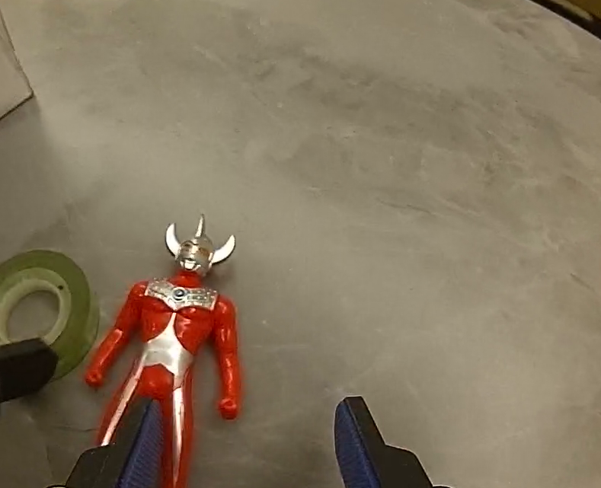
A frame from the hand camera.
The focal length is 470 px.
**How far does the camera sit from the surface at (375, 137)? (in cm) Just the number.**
20

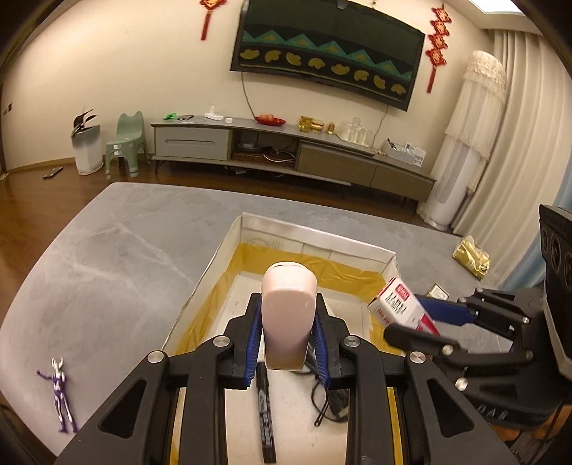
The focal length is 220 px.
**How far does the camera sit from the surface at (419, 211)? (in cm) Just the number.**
168

